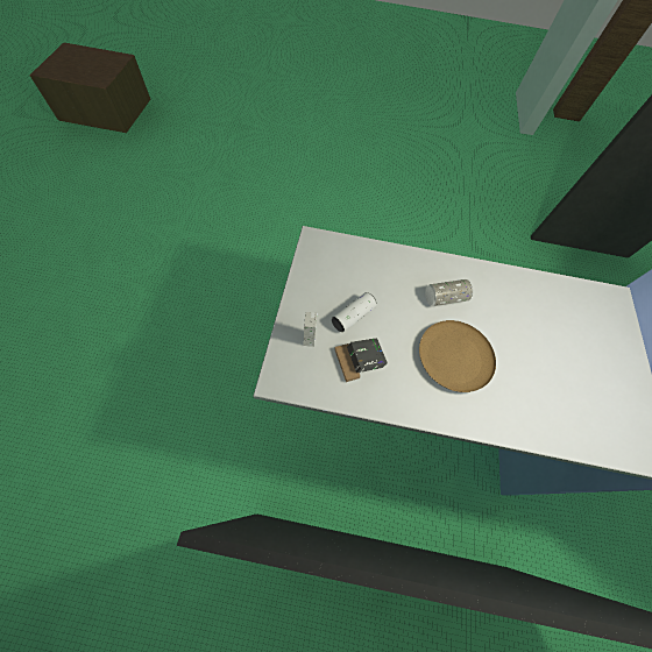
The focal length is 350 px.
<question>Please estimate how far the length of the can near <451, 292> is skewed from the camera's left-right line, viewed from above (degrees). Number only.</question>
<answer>12</answer>
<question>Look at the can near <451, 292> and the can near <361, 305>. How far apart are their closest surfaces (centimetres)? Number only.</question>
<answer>16.2</answer>
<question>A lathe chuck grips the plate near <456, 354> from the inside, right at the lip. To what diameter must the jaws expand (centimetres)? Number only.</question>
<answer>20.9</answer>
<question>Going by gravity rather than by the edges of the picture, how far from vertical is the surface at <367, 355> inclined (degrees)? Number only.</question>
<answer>75</answer>
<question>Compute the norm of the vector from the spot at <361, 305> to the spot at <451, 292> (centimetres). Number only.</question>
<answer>26.4</answer>
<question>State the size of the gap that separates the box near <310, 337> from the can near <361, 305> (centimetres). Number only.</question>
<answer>5.3</answer>
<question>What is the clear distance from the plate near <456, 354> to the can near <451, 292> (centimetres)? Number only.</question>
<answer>5.0</answer>
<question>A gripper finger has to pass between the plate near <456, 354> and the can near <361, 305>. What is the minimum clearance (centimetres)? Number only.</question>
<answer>15.3</answer>
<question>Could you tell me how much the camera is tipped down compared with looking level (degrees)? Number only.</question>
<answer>63</answer>
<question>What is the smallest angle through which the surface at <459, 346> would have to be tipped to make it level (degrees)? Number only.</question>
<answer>0</answer>
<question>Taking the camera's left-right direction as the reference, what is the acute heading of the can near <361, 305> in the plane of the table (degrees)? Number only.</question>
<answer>41</answer>
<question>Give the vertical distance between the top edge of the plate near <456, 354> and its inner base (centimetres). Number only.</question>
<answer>2.2</answer>
